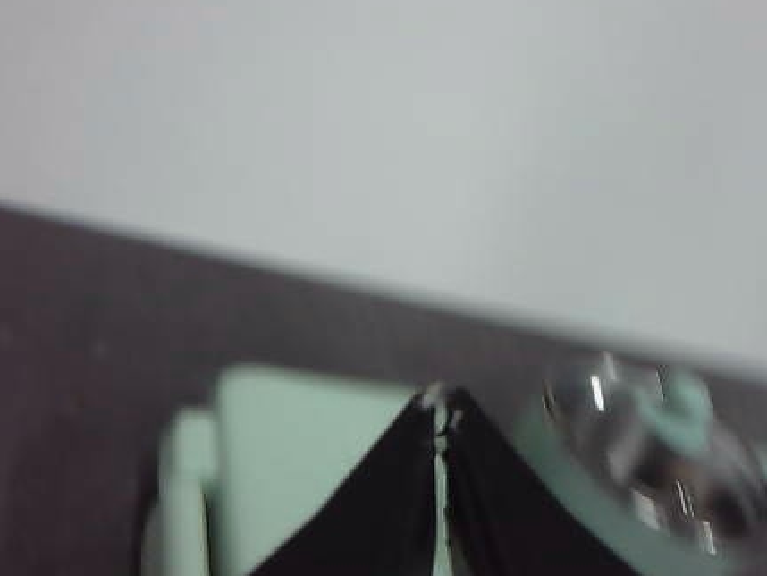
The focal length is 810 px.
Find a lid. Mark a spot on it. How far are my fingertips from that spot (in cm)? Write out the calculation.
Where the fingertips would meet: pixel (447, 417), depth ≈ 12.3 cm
Lid: pixel (660, 457), depth ≈ 49.9 cm
Forward = object depth - fingertip depth = 49.9 - 12.3 = 37.6 cm
Right of the fingertips ≈ 13.4 cm
Down from the fingertips ≈ 11.4 cm
Straight-line distance = √(forward² + right² + down²) = √(37.6² + 13.4² + 11.4²) = 41.5 cm
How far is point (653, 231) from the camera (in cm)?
96.9
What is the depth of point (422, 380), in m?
0.746
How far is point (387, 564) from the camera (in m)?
0.078
